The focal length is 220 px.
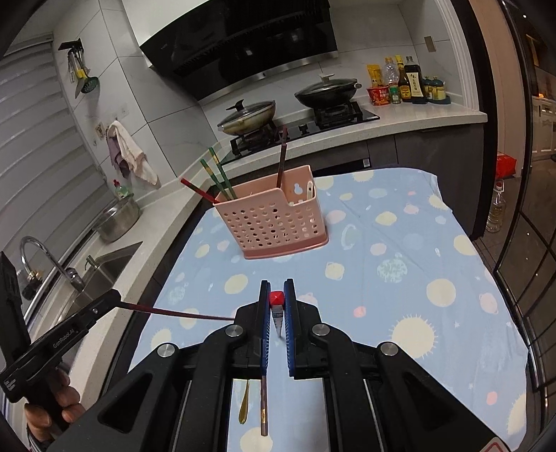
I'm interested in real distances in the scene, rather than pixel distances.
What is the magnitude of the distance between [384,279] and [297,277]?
0.150 meters

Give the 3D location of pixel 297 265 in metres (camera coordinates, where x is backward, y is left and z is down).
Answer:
(-0.404, -0.036, 0.072)

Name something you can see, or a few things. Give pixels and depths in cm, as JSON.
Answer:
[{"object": "bright-red chopstick", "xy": [277, 298], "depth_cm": 11.2}]

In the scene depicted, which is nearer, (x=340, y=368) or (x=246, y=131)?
(x=340, y=368)

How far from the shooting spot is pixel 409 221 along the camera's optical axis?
38.1 centimetres

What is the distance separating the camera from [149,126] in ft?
2.529

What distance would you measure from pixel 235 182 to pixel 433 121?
2.837 ft

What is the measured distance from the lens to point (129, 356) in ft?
1.176

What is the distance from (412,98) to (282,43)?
73.4cm

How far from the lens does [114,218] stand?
75.9 centimetres

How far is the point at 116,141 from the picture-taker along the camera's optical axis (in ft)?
2.528

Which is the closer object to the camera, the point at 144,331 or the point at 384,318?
the point at 384,318

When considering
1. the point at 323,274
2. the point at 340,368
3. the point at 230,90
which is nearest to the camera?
the point at 340,368

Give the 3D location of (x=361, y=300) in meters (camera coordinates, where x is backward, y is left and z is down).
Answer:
(-0.298, -0.123, 0.109)

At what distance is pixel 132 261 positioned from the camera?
547 millimetres

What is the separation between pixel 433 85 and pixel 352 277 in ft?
3.699

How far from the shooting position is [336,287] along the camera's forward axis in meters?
0.333

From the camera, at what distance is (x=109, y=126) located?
751 mm
